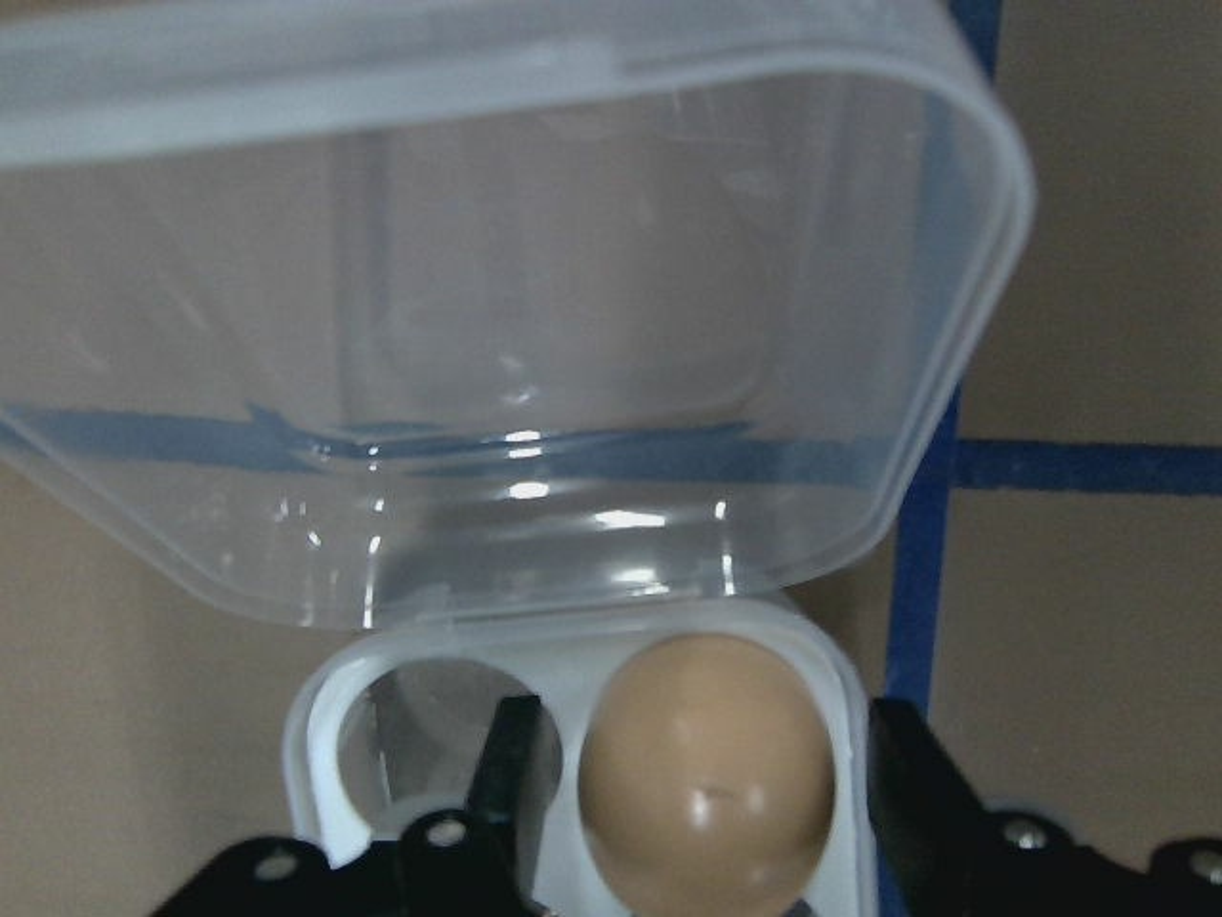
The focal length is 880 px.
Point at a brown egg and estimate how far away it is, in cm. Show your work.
Position in the image: (707, 782)
Endpoints: (579, 775), (833, 775)
Size in the image = 833 - 579 = 254 px
True size ≈ 4.0 cm
Distance from the camera = focal length · true size / size in the image = 880 · 4.0 / 254 = 13.9 cm
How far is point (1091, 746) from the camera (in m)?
0.19
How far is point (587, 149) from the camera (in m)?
0.17
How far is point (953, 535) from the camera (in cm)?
18.2
